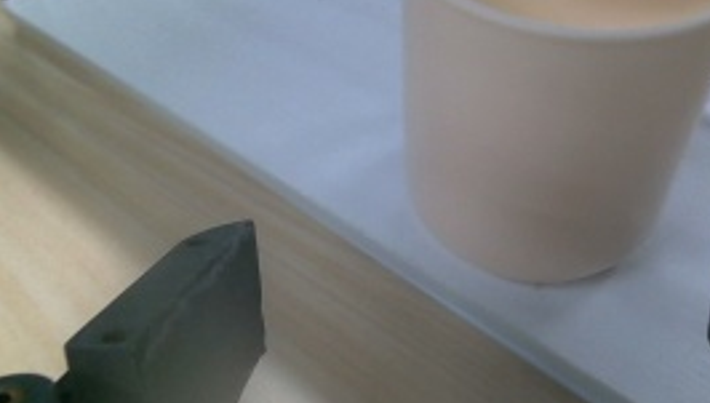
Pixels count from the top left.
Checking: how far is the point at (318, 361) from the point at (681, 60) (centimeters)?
13.2 centimeters or so.
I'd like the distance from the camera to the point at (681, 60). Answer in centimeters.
Close to 11.9 centimeters.
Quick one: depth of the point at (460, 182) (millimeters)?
I'd estimate 160 millimeters.
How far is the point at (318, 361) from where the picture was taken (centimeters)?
Depth: 18.3 centimeters.
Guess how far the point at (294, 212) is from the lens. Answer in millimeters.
It's roughly 225 millimeters from the lens.
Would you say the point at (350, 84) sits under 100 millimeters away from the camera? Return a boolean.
False
